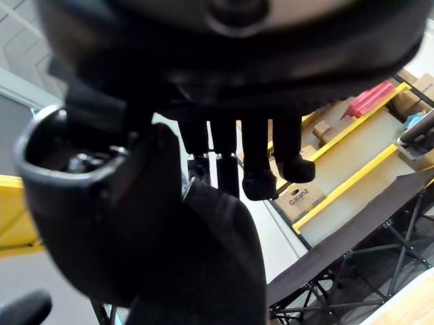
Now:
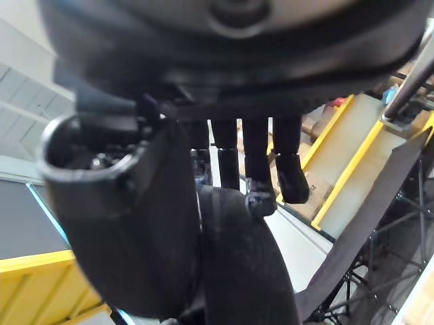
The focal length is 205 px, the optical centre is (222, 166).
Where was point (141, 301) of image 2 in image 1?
on the gripper
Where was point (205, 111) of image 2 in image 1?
on the gripper
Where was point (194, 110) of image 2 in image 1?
on the gripper
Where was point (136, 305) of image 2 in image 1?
on the gripper
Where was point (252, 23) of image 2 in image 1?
on the gripper
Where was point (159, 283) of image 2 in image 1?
on the gripper
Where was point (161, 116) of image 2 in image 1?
moved
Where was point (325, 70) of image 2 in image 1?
on the gripper
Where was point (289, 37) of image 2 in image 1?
on the gripper
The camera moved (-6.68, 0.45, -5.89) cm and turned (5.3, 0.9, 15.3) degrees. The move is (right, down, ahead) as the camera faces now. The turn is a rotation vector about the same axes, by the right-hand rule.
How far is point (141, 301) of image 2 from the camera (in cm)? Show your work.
Same point in image 1: it moves with the camera, so can't triangulate
Depth ≈ 7.0 cm
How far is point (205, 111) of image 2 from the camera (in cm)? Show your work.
Same point in image 1: it moves with the camera, so can't triangulate
Depth ≈ 6.0 cm
